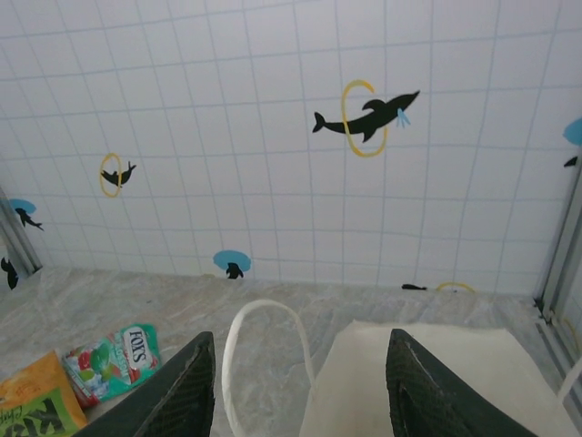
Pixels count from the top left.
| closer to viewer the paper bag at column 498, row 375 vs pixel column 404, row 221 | paper bag at column 498, row 375 |
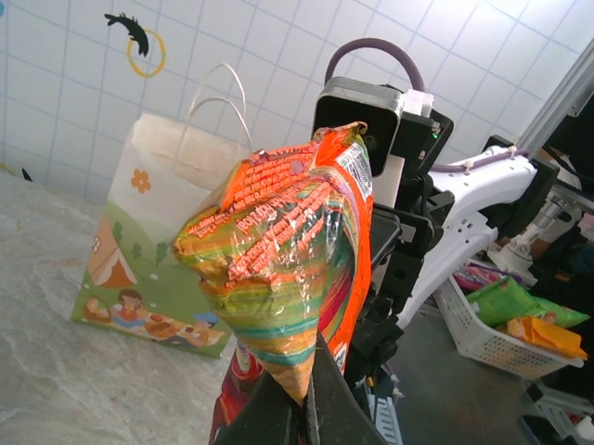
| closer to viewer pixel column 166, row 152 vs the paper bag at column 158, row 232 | paper bag at column 158, row 232 |
